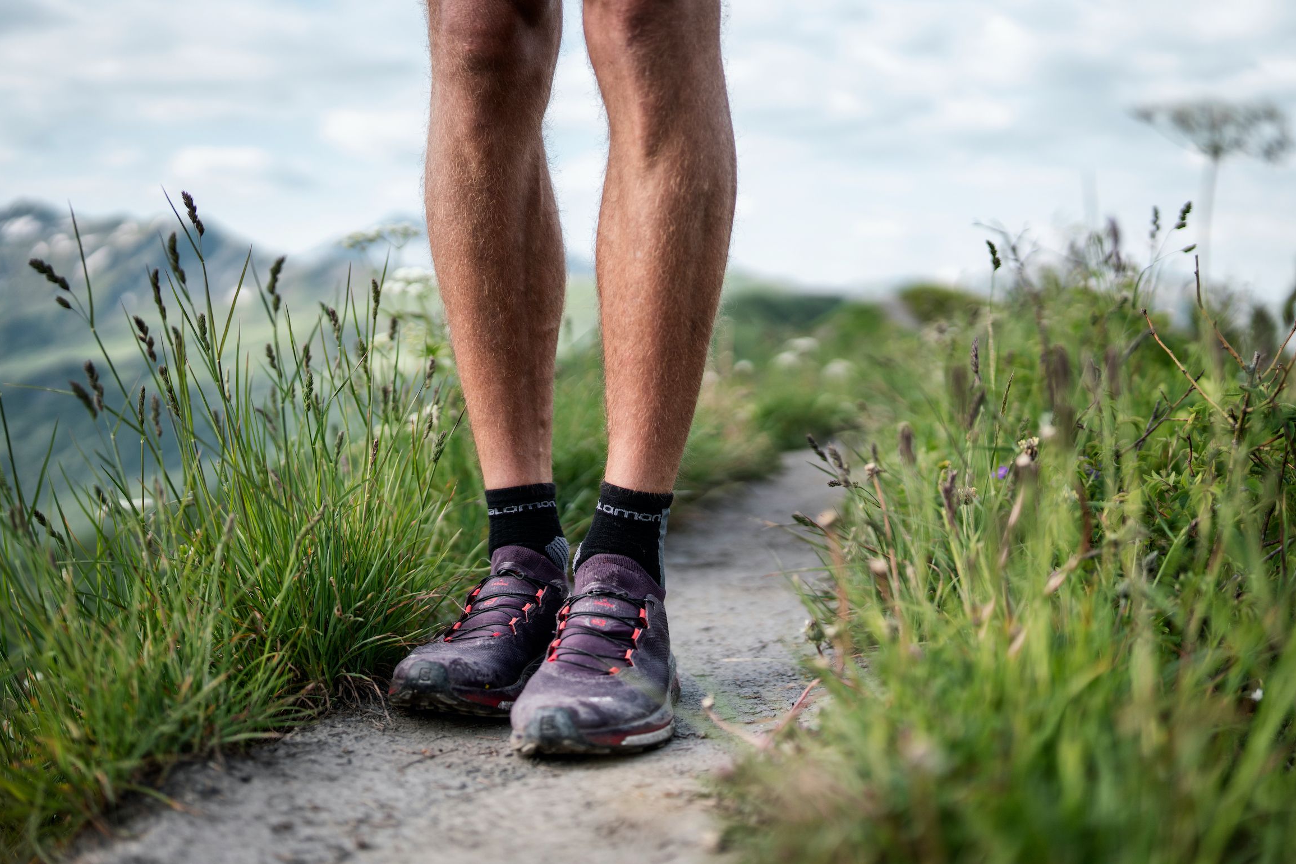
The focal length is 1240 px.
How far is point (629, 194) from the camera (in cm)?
85.1
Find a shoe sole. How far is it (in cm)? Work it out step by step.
Position in the image: (597, 741)
Endpoints: (513, 743), (676, 722)
Size in the image = sqrt((676 - 513)^2 + (743 - 722)^2) = 164 px
True size: about 10.3 cm
Depth = focal length * true size / size in the image = 1240 * 10.3 / 164 = 77.9 cm
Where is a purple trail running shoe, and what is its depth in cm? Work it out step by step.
Position in the image: (603, 669)
Endpoints: (572, 753), (639, 566)
Size in the image = sqrt((639 - 572)^2 + (753 - 566)^2) = 199 px
True size: about 13.1 cm
Depth = focal length * true size / size in the image = 1240 * 13.1 / 199 = 81.6 cm
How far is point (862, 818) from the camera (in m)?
0.55
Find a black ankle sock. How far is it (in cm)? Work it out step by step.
Position in the image: (629, 528)
Endpoints: (594, 513), (662, 541)
Size in the image = sqrt((662 - 594)^2 + (541 - 513)^2) = 74 px
True size: about 5.2 cm
Depth = focal length * true size / size in the image = 1240 * 5.2 / 74 = 87.1 cm
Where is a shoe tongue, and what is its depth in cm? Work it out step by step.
Position in the image: (606, 606)
Endpoints: (587, 651), (627, 559)
Size in the image = sqrt((627 - 587)^2 + (651 - 559)^2) = 100 px
True size: about 7.0 cm
Depth = focal length * true size / size in the image = 1240 * 7.0 / 100 = 86.8 cm
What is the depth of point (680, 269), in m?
0.84
